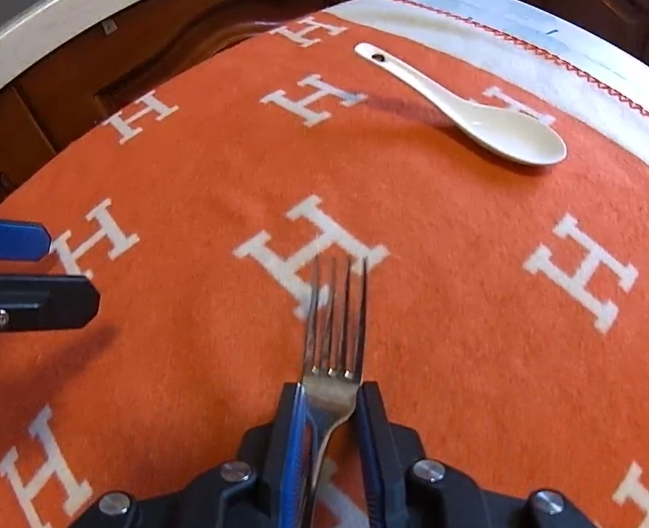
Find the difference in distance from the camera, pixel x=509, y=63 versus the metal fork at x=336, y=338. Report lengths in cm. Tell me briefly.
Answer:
10.1 cm behind.
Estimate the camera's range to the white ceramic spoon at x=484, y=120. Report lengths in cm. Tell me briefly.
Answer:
19.0 cm, roughly.
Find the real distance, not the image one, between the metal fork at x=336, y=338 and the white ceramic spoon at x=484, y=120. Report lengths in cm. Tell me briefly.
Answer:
~14.0 cm
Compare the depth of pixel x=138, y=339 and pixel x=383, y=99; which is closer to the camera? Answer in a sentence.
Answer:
Pixel x=138, y=339 is nearer.
